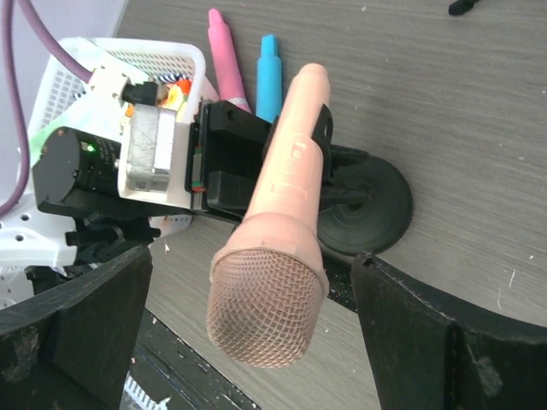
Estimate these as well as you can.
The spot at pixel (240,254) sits fourteen centimetres from the camera.
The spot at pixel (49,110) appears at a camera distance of sixty centimetres.
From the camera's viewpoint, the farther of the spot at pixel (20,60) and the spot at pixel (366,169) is the spot at pixel (20,60).
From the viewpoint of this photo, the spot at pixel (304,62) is forty-eight centimetres away.
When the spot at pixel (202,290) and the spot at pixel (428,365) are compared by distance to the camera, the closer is the spot at pixel (428,365).
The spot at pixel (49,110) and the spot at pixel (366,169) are fifty-three centimetres apart.
